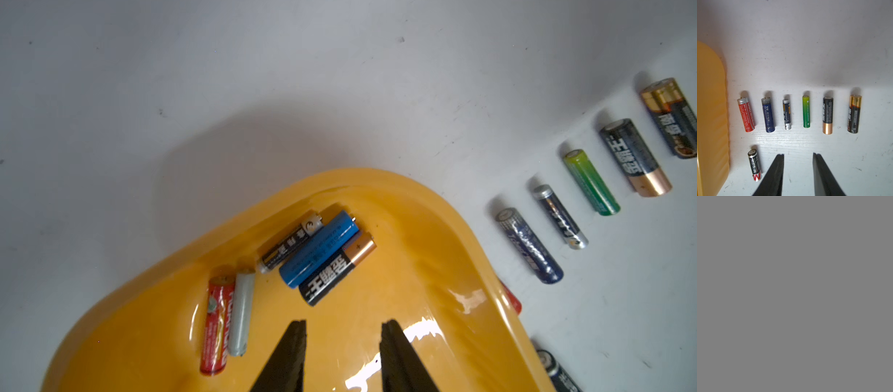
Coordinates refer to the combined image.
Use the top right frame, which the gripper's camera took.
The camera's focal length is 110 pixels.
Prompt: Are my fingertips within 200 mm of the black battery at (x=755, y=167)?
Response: yes

